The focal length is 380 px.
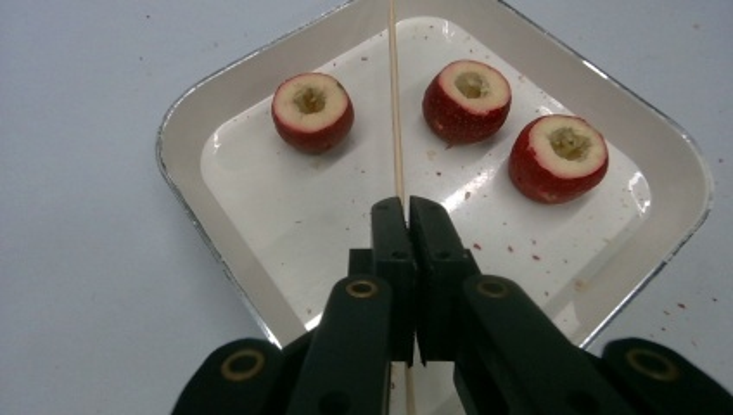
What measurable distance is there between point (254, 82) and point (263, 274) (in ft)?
0.258

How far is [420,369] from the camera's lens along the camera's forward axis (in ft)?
0.371

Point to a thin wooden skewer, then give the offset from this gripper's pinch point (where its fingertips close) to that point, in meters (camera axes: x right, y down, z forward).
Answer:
(396, 104), offset (0.003, -0.050, 0.041)

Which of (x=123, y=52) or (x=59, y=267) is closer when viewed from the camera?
(x=59, y=267)

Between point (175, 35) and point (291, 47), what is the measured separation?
0.068 metres

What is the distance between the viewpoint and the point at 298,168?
0.467 ft

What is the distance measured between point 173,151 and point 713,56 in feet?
0.772

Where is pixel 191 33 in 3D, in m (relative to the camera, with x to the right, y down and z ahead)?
(-0.084, -0.083, 0.178)

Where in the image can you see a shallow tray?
(185, 137)

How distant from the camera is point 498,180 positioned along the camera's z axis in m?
0.140

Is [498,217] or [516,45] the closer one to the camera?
[498,217]

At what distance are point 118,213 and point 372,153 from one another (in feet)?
0.321

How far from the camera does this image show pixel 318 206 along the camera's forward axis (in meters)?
0.136

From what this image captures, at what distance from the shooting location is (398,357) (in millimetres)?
79

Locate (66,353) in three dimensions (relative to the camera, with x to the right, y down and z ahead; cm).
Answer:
(-9.6, 4.6, 11.8)

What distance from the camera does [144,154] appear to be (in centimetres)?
15.0

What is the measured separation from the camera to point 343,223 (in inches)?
5.23

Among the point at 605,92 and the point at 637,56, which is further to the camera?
the point at 637,56

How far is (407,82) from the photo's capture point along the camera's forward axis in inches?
6.32
